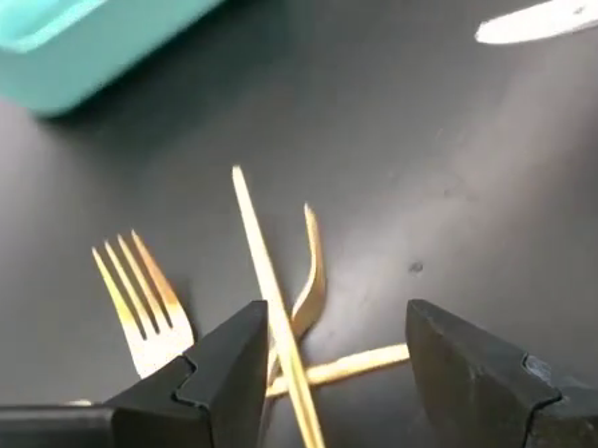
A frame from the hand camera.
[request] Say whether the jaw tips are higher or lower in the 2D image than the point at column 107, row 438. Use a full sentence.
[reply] The jaw tips are higher in the 2D image.
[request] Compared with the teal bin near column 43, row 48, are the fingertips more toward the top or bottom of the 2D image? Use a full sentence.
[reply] The fingertips are nearer the bottom of the 2D image than the teal bin near column 43, row 48.
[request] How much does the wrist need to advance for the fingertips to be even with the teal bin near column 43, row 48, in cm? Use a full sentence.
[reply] The gripper's remaining advance to be level with the teal bin near column 43, row 48 is 11.5 cm.
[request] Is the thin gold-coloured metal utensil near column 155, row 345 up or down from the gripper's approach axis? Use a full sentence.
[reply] For pointing at the thin gold-coloured metal utensil near column 155, row 345, the required vertical shift in the gripper's frame is down.
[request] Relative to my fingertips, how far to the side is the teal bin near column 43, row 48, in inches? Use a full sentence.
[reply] The left/right displacement of the teal bin near column 43, row 48 relative to the tool tip is 5.0 in left.
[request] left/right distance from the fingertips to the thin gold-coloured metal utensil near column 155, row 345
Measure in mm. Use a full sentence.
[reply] The lateral offset of the thin gold-coloured metal utensil near column 155, row 345 from the gripper fingertips is 71 mm left.
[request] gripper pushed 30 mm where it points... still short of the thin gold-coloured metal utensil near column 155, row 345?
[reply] Yes.
